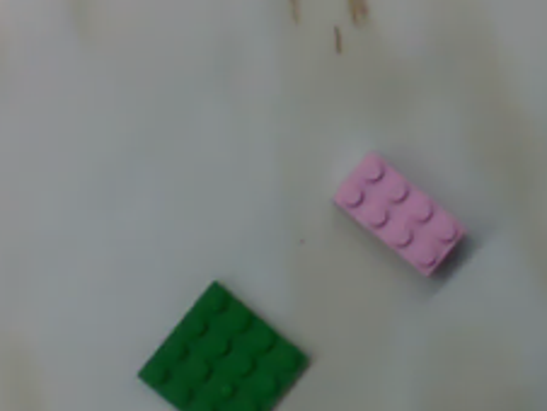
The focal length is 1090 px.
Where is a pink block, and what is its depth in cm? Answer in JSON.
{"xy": [383, 201], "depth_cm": 27.7}
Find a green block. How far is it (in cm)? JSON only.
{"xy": [221, 368], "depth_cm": 28.1}
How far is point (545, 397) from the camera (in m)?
0.281
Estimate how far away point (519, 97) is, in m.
0.284
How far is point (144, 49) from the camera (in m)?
0.288
